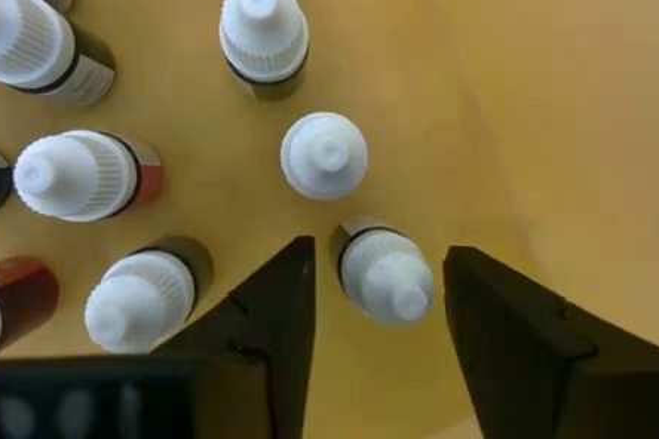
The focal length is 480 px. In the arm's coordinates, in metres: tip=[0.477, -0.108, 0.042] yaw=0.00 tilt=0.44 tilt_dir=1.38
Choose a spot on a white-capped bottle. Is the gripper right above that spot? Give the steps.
White-capped bottle: at (382, 273)
Going straight down, the gripper lands at: (386, 260)
Offset right in the image ≈ -0.004 m
Offset up in the image ≈ -0.001 m
Image right, in the arm's axes = (cos(yaw), sin(yaw)) = (cos(0.00), sin(0.00)) = (1.000, 0.000)
Image up, in the arm's axes = (-sin(yaw), cos(yaw)) = (0.000, 1.000)
Move = offset right · image right + offset up · image up = -0.004 · (1.000, 0.000) + (-0.001) · (0.000, 1.000) = (-0.004, -0.001) m
New position = tip + move = (0.477, -0.108) + (-0.004, -0.001) = (0.473, -0.109) m
Distance to move = √((-0.004)² + (-0.001)²) = 0.004 m
Lined up (within 0.02 m)? 0.004 < 0.02, so yes
